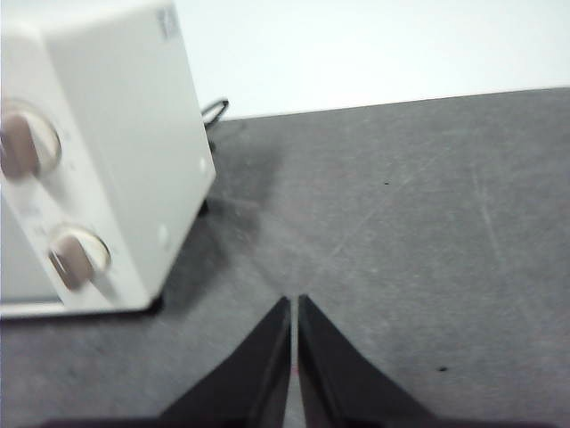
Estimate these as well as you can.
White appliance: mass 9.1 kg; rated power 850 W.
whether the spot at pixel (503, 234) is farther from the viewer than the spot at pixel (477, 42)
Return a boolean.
false
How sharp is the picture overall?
Somewhat blurry
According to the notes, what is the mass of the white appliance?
The white appliance has a mass of 9.1 kg.
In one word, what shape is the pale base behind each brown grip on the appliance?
Round
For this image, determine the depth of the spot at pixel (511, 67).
643 millimetres
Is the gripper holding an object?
No, it's empty.
